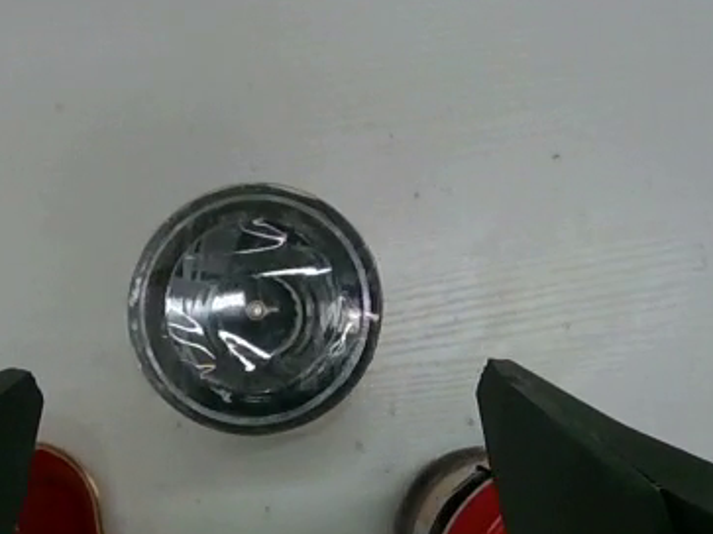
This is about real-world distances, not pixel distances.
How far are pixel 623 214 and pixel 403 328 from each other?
10.3 centimetres

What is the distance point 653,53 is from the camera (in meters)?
0.345

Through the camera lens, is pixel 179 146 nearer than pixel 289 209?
No

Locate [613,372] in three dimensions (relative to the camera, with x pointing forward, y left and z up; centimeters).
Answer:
(31.6, -10.1, -4.2)

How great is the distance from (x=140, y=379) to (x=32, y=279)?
64 millimetres

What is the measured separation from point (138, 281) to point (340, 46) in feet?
0.630

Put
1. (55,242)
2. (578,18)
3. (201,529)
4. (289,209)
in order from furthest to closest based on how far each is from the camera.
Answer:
(578,18)
(55,242)
(201,529)
(289,209)

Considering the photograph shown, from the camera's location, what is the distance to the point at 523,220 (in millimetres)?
328

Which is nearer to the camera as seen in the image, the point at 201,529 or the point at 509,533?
the point at 509,533

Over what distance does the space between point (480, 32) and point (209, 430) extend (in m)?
0.206

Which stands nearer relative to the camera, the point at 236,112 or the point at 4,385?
the point at 4,385

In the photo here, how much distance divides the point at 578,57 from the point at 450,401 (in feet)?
0.519

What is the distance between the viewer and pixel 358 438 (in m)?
0.307

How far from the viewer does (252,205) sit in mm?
189

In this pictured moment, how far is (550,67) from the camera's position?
0.343 meters

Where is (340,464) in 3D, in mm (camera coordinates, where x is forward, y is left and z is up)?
(305, 7, -78)

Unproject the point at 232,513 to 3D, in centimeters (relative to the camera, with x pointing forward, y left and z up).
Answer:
(29.9, 4.9, -9.7)

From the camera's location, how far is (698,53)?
34.6cm

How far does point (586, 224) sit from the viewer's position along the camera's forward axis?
12.92 inches

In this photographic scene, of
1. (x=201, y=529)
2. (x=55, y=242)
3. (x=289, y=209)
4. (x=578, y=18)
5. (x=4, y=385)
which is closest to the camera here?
(x=4, y=385)

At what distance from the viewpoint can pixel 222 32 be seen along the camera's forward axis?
0.343 m

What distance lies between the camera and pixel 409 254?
32.3cm
